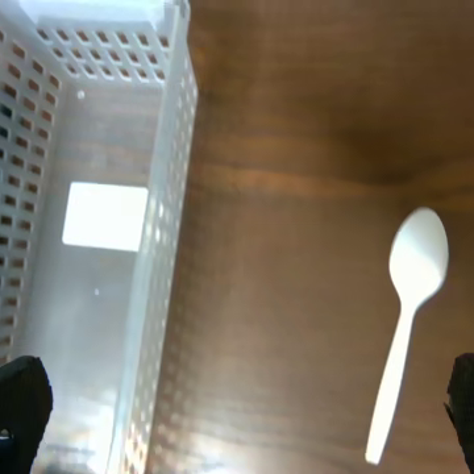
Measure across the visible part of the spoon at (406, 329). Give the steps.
Real span ≈ 14.4 cm
Endpoints: (391, 422), (427, 208)
Span in the image = √((427 − 391)² + (422 − 208)²) = 217 px
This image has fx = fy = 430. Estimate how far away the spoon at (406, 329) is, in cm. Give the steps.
Depth = focal length × real span ÷ span in the image = 430 × 14.4 ÷ 217 = 28.5 cm
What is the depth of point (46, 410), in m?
0.096
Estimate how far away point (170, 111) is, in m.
0.239
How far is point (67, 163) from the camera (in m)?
0.315
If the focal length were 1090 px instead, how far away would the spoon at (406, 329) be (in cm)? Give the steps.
Depth = focal length × real span ÷ span in the image = 1090 × 14.4 ÷ 217 = 72.3 cm
